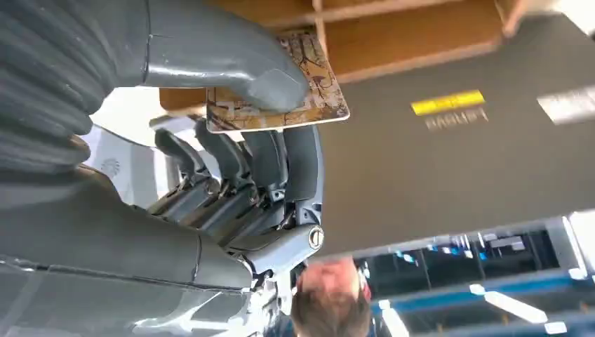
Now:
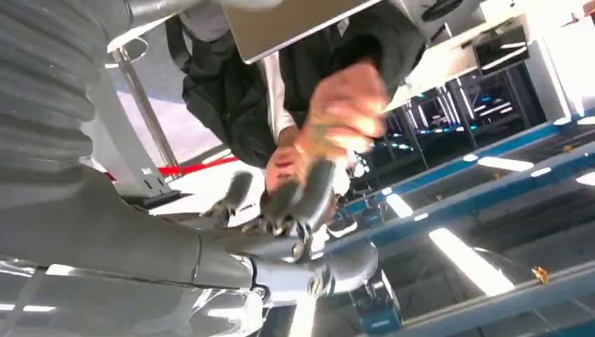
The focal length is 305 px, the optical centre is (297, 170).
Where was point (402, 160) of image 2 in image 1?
[405, 273]
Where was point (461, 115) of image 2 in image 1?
[471, 241]
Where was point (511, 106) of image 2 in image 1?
[523, 245]
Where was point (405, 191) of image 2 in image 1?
[403, 310]
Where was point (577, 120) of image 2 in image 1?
[592, 277]
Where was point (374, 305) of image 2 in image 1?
out of view
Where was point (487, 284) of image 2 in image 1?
out of view
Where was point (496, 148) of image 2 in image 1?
[506, 286]
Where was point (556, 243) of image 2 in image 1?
out of view
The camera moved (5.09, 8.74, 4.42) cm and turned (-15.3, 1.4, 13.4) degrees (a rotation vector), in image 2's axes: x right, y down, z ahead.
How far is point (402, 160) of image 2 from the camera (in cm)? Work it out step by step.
Match in image 1: (405, 273)
Lens distortion: small
Without the rotation = (405, 273) rotated by (15.3, -1.4, -13.4) degrees = (403, 163)
Shift in y = 163 − 160 = 3 px, too small to triangulate
Depth by eye ≈ 577.4 cm
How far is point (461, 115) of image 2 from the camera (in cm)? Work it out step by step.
Match in image 1: (471, 241)
Lens distortion: small
Without the rotation = (471, 241) rotated by (15.3, -1.4, -13.4) degrees = (462, 118)
Shift in y = 118 − 115 = 3 px, too small to triangulate
Depth by eye ≈ 546.5 cm
